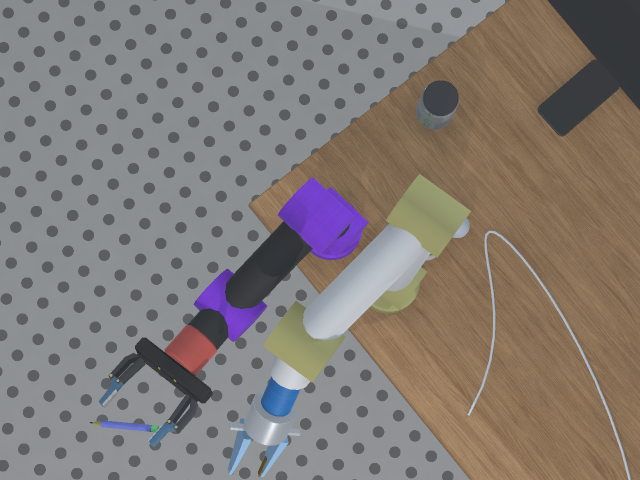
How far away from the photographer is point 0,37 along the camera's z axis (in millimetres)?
4359

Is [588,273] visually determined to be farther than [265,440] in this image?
Yes

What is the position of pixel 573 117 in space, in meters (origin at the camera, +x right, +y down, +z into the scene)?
(0.454, -0.219, 3.475)

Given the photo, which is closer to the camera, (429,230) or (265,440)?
(429,230)

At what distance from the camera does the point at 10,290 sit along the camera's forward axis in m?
4.271

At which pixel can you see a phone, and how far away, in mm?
[578, 97], 3481 mm

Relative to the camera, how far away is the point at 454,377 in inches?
133.86

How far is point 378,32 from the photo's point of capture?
14.441 ft

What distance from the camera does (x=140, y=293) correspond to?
4.283m

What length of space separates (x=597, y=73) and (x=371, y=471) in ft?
3.841

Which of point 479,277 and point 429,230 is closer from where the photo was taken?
point 429,230

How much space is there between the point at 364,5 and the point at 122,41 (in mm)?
554

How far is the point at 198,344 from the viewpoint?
308.7 cm

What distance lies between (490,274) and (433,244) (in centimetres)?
76.1

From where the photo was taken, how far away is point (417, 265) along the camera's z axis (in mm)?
2992

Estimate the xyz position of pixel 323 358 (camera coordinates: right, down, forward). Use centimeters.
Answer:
(0.5, 16.9, 276.5)

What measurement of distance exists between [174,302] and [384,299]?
1003 millimetres

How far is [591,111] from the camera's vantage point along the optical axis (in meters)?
3.479
